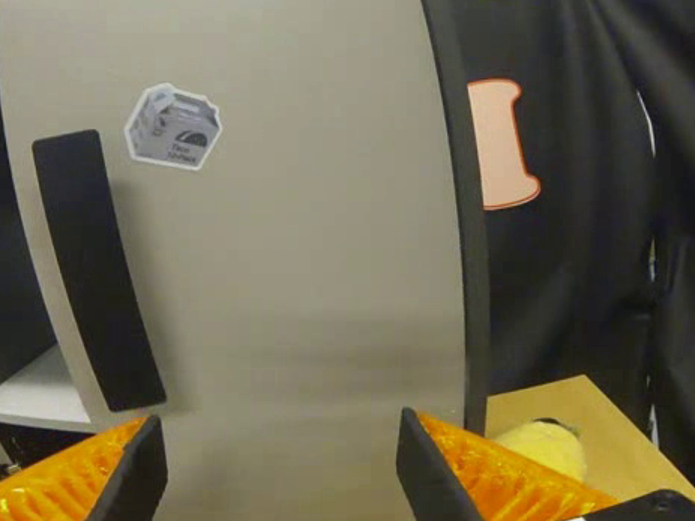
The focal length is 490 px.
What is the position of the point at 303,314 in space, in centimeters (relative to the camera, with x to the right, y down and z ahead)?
(-2.6, 3.7, 28.8)

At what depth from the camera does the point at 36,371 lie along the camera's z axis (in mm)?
468

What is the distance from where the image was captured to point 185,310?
26.8cm

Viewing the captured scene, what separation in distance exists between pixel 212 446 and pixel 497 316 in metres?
0.872

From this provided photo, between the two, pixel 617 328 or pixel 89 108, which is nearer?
pixel 89 108

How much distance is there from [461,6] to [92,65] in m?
0.955

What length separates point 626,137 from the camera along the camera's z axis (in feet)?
2.988

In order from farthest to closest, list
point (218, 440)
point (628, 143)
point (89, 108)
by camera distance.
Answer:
1. point (628, 143)
2. point (218, 440)
3. point (89, 108)

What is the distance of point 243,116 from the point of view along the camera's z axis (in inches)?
9.66

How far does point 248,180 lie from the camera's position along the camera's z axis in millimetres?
256

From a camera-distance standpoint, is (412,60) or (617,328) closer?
(412,60)

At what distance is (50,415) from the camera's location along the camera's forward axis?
370 mm

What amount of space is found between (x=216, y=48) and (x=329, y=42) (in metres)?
0.064

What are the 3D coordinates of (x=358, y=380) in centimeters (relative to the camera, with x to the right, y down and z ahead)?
(0.9, 9.0, 31.1)

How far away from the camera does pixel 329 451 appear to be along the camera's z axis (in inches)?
12.73

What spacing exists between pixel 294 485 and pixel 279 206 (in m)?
0.236

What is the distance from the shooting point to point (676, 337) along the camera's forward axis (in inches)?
33.88

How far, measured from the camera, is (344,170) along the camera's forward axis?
0.883 ft

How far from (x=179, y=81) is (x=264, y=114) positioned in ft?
0.170

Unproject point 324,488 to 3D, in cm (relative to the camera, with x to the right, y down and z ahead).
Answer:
(-1.1, 20.1, 33.4)

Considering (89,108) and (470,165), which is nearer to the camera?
(89,108)

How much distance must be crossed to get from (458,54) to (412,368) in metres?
0.232

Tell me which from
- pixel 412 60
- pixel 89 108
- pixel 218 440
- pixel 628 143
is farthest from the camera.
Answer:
pixel 628 143
